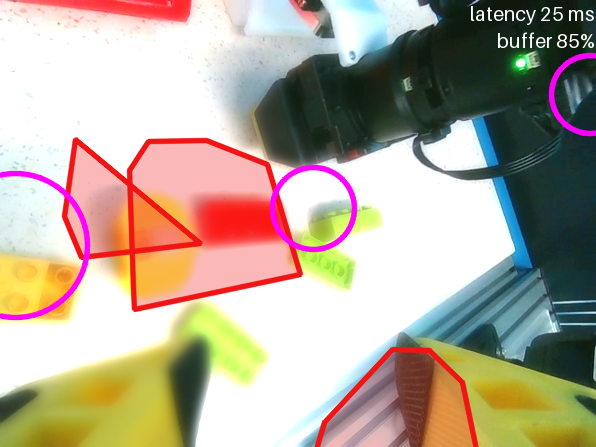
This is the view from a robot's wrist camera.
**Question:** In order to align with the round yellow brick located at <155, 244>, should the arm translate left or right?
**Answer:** left

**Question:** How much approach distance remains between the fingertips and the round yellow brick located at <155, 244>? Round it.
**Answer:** 12 cm

